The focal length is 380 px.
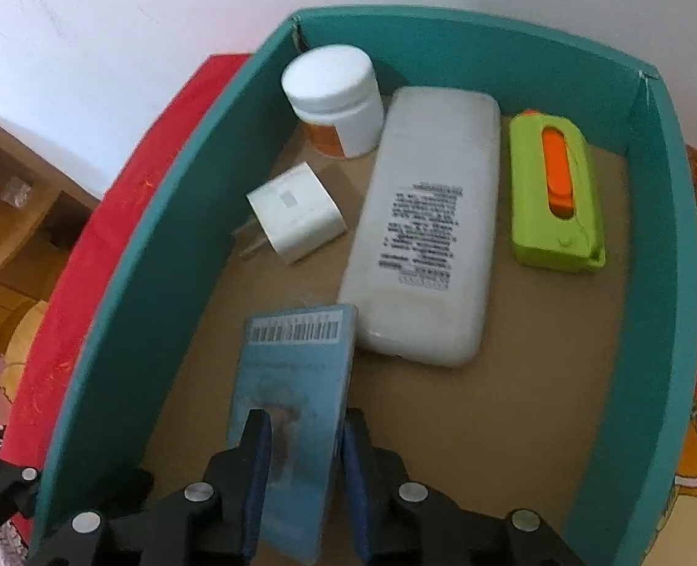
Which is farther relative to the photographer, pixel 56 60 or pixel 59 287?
pixel 56 60

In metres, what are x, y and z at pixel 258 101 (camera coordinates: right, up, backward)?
(-0.039, 0.085, -0.157)

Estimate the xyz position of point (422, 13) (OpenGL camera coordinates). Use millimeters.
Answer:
(38, 123, -138)

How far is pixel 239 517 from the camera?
0.065 m

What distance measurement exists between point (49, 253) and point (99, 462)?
4.382ft

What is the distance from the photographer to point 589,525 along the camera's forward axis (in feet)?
0.280

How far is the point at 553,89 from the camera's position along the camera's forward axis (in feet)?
0.450

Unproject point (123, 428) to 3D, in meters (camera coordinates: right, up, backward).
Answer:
(-0.093, -0.060, -0.129)

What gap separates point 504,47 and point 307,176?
108 mm

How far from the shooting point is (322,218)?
0.149 meters

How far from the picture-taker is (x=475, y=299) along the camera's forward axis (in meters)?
0.125

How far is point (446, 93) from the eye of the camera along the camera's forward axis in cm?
16.2

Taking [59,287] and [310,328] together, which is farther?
[59,287]

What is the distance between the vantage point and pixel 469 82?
0.516 feet

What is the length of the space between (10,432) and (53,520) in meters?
0.142

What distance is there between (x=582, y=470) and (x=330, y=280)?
0.125m

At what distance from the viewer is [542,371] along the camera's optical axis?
0.124 metres

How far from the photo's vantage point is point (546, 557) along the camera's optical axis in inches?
2.01

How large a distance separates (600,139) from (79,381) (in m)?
0.249

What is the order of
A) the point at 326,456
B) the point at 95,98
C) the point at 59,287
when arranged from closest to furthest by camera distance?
the point at 326,456 < the point at 59,287 < the point at 95,98

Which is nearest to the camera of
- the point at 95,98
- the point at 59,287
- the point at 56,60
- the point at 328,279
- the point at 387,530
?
the point at 387,530

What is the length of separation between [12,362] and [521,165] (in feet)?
5.761

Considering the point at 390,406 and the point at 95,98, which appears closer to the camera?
the point at 390,406
